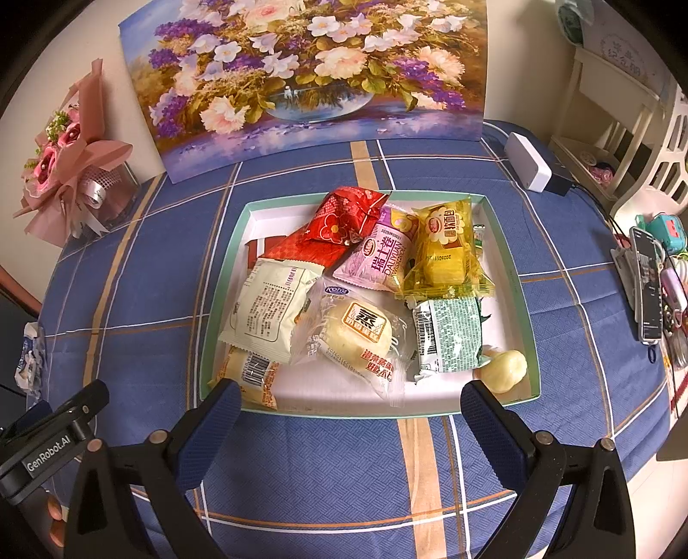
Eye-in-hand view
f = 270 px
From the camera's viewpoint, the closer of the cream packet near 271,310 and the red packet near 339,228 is the cream packet.
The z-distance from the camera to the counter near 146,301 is 0.283 m.
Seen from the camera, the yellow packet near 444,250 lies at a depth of 0.188 m.
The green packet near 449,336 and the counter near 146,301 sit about 0.365 m from each other.
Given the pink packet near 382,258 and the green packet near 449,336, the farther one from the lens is the pink packet.
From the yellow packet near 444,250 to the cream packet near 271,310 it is 0.140 m.
